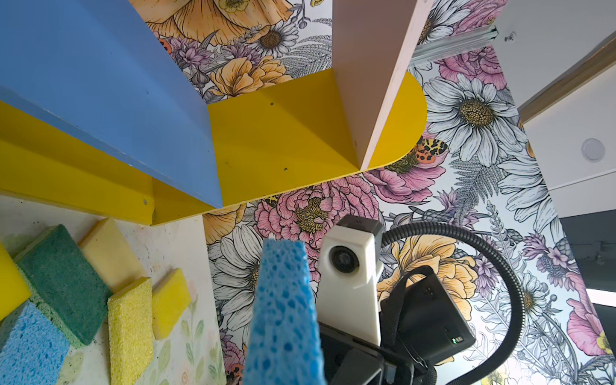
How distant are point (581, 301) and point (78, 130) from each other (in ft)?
3.542

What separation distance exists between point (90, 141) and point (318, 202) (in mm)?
673

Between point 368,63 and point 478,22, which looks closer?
point 368,63

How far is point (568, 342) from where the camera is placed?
2.530 feet

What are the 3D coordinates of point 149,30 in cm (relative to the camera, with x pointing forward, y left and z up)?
(36.8, 21.3, 20.2)

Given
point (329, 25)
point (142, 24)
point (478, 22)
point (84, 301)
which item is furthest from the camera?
point (478, 22)

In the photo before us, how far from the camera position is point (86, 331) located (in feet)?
0.996

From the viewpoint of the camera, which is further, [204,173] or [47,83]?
[204,173]

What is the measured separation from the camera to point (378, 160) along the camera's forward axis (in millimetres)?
517

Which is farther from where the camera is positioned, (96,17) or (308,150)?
(308,150)

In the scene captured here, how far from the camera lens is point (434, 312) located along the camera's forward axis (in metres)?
0.253

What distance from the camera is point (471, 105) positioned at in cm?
88.9

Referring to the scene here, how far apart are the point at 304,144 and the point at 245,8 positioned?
316 mm

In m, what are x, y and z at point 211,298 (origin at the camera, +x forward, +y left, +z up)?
(0.723, 0.251, -0.253)

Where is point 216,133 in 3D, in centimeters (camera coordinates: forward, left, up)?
(55.0, 18.2, 10.8)

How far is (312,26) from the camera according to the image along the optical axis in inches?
27.72

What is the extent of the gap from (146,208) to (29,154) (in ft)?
0.708

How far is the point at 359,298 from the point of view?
20.7 centimetres

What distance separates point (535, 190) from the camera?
839 mm

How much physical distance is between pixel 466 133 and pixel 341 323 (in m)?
0.822

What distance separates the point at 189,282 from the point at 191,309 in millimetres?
53

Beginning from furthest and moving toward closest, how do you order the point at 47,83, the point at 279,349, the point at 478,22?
1. the point at 478,22
2. the point at 47,83
3. the point at 279,349

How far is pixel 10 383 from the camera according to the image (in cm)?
22.1
